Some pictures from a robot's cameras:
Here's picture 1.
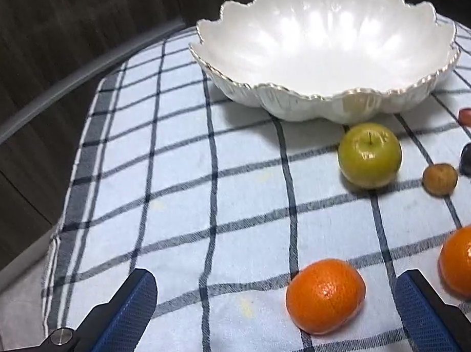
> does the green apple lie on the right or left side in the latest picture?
right
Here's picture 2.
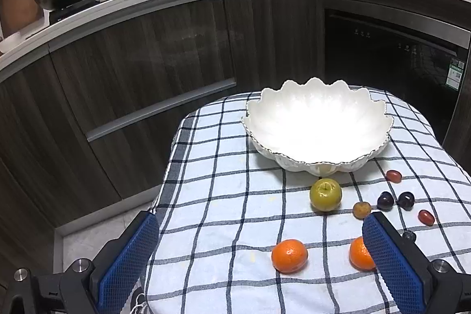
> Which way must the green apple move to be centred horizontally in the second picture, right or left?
left
